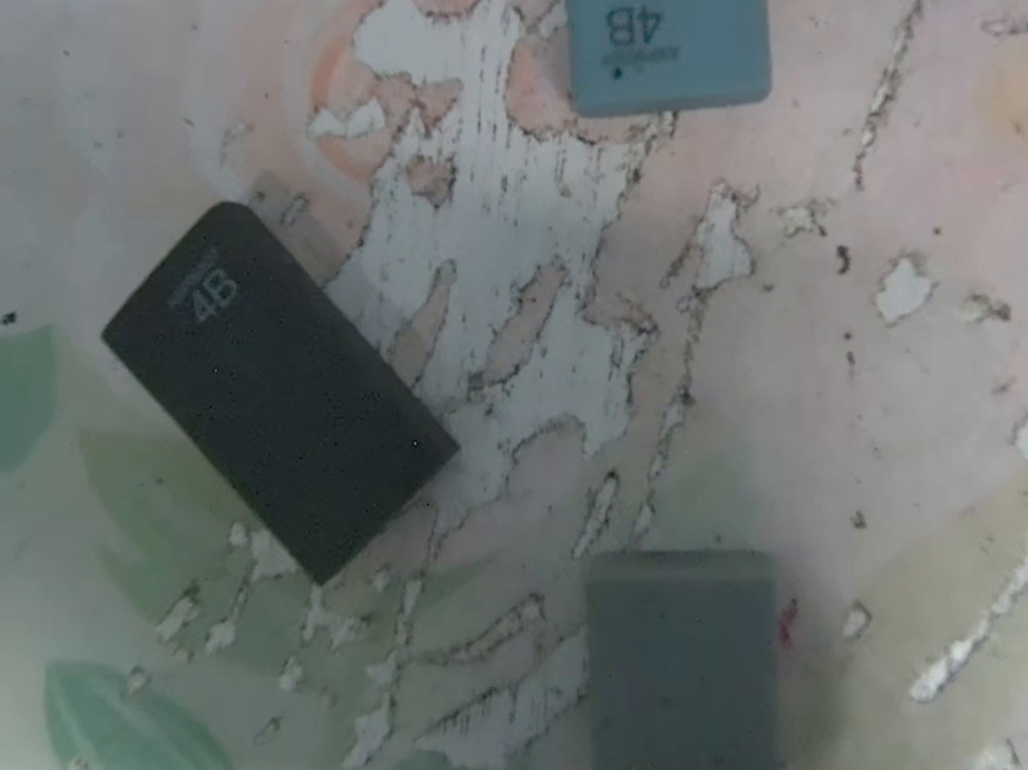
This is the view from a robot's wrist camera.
<question>If this photo were flipped top to bottom, would the grey eraser near <678, 757> appear to the left or right of the black eraser near <238, 343>?</question>
<answer>right</answer>
<question>Would shifting the black eraser near <238, 343> to the right, in the camera's view, reduce its clearance from the grey eraser near <678, 757>?</question>
<answer>yes</answer>
